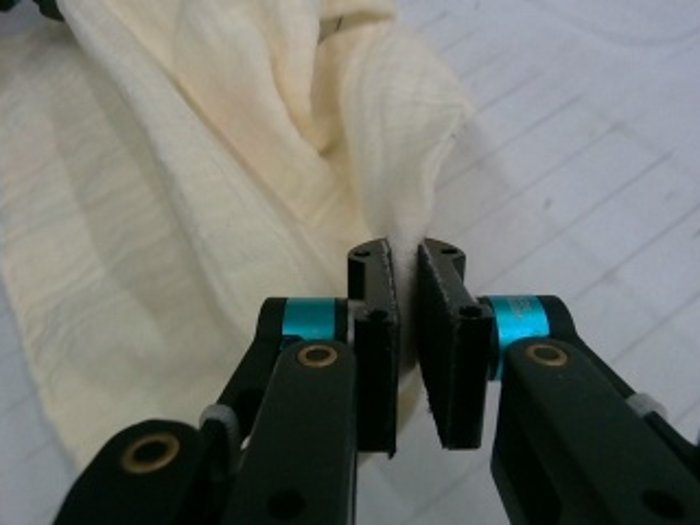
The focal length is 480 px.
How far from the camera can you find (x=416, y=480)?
4.87 inches

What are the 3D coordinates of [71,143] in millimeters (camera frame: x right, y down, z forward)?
(-129, -55, 219)

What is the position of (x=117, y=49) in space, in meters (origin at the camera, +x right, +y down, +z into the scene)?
(-0.099, -0.091, 0.202)

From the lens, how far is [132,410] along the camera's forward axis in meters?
0.148

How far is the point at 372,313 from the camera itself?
8.0 cm

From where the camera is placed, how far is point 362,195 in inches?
5.96

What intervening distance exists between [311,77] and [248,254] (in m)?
0.080

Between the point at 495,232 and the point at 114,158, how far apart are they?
164mm

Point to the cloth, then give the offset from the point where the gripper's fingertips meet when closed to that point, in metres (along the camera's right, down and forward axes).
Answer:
[217,165], offset (-0.058, -0.042, 0.064)

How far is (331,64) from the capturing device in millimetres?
188

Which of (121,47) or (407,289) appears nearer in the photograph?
(407,289)

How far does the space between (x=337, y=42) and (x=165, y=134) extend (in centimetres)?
7.8

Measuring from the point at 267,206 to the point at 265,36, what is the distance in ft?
0.238

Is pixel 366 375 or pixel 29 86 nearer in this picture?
pixel 366 375

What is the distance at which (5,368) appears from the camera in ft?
0.538

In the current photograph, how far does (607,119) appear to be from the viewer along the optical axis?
0.561ft

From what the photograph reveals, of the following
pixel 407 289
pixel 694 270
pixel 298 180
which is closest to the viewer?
pixel 407 289

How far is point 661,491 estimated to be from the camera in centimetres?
4.5
